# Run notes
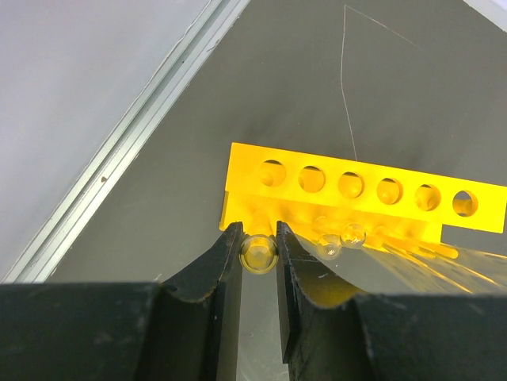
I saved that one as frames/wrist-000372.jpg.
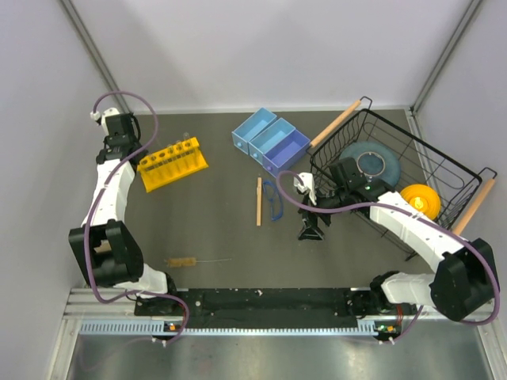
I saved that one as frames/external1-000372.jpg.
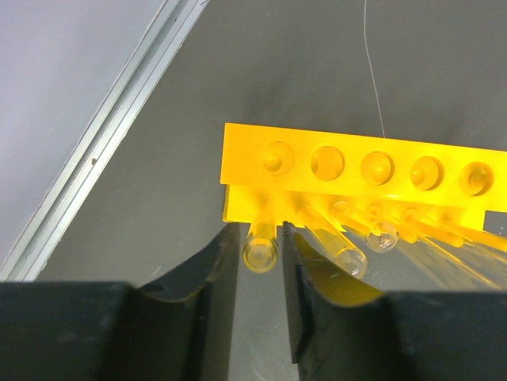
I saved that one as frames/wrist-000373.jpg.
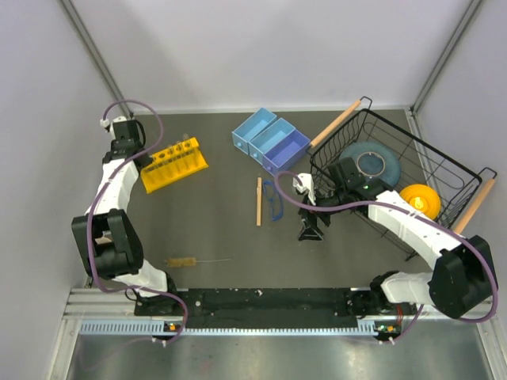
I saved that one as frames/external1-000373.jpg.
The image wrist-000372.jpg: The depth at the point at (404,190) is 24.9 cm.
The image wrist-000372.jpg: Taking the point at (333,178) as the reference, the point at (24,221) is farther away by 6.2 cm.
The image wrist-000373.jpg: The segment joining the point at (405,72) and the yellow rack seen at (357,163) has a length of 14.5 cm.
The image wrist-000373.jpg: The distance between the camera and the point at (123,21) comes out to 27.8 cm.
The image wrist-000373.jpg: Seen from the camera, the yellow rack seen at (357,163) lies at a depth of 19.8 cm.
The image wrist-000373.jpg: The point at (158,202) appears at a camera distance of 29.0 cm.
